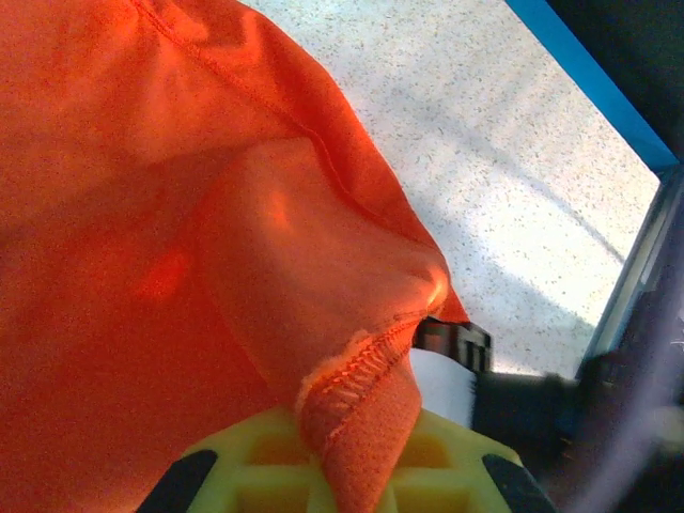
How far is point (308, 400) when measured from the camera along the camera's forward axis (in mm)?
77

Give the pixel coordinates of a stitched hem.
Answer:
(358, 358)

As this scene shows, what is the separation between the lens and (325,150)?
326 mm

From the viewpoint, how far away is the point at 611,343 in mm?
419

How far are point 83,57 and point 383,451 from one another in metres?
0.334

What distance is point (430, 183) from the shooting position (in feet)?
1.227

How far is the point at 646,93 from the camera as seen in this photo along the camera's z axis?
51.2cm

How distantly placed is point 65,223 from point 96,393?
106 mm

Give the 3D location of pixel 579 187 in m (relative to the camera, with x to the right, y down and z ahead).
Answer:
(0.259, -0.074, 0.449)

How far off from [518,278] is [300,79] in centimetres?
26.3

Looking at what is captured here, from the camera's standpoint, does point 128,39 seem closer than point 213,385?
No

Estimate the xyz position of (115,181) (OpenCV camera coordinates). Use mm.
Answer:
(-150, -50, 275)

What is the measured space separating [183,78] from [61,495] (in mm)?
278

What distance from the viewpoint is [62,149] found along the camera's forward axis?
0.883 feet

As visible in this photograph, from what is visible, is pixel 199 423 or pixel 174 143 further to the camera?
pixel 174 143

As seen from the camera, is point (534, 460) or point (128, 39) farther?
point (128, 39)

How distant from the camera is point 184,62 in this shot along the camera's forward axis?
0.311m

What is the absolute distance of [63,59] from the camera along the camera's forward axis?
280 mm
